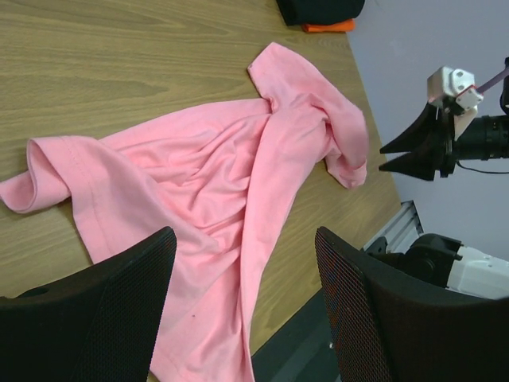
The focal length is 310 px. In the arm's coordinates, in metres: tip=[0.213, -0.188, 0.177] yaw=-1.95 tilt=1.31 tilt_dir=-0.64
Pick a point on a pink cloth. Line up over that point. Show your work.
Pink cloth: pixel (215, 171)
Spot straight below the gripper: (112, 259)
Offset right in the image ≈ 0.098 m
Offset up in the image ≈ 0.107 m
Image right, in the arm's axes = (cos(yaw), sin(yaw)) = (cos(-1.95), sin(-1.95)) = (-0.370, -0.929)
Image up, in the arm's axes = (-sin(yaw), cos(yaw)) = (0.929, -0.370)
Move = offset right * image right + offset up * image up = 0.098 * (-0.370, -0.929) + 0.107 * (0.929, -0.370) = (0.063, -0.131) m
Target = tip + move = (0.213, -0.188) + (0.063, -0.131) = (0.276, -0.319) m
Distance to move = sqrt(0.063^2 + (-0.131)^2) = 0.145 m
Lined up already (within 0.02 m)? 0.145 >= 0.02, so no
